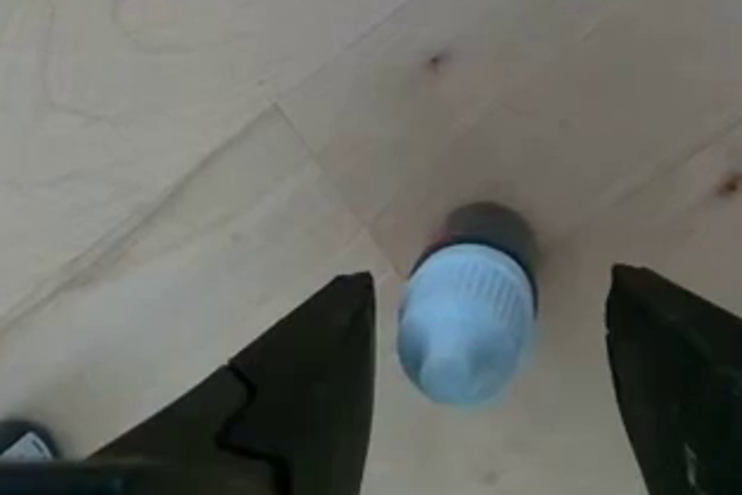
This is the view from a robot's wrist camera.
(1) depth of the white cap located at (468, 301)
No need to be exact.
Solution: 10 centimetres
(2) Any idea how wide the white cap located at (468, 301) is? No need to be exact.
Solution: 2 centimetres
